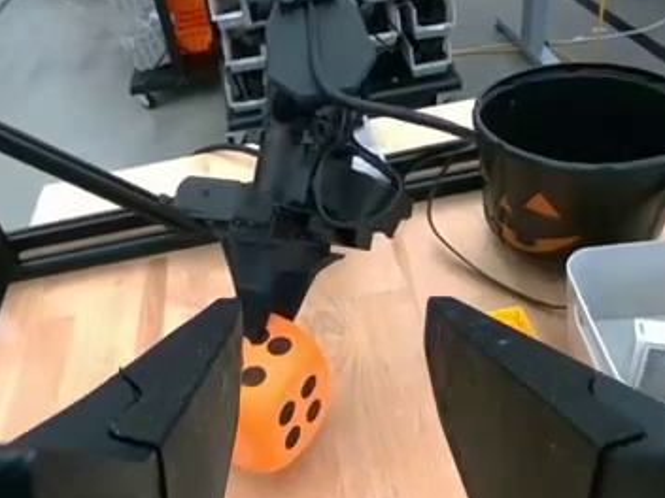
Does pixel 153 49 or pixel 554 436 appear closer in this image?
pixel 554 436

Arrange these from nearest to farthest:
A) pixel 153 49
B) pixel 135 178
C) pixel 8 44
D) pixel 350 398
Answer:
pixel 350 398 → pixel 135 178 → pixel 153 49 → pixel 8 44

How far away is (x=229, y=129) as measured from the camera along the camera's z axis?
2341mm

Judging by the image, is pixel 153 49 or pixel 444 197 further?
pixel 153 49

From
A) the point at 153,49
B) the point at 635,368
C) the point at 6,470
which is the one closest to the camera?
the point at 6,470

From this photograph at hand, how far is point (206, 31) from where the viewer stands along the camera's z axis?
2.544m

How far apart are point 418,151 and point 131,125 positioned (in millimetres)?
2082

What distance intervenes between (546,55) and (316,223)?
2.459 m

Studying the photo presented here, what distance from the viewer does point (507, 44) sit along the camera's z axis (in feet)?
8.902

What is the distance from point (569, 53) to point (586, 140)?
2.220 m

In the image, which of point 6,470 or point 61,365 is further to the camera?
point 61,365

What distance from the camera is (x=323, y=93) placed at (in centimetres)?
34.9

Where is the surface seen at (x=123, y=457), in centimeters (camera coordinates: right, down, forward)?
(-1.9, 1.8, 5.3)

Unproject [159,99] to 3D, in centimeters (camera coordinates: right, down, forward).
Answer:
(-78.1, -67.7, 264.9)

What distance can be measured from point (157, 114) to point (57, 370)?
2.179 metres

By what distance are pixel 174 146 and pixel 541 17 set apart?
1.564m

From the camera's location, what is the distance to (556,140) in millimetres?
615

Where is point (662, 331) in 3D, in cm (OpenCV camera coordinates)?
(21.8, 5.4, 42.9)

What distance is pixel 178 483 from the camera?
64 mm

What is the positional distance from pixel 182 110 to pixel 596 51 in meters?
1.739

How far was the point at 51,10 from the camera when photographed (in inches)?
149.87

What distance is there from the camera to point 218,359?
0.080 meters

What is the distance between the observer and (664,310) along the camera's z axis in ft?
1.678
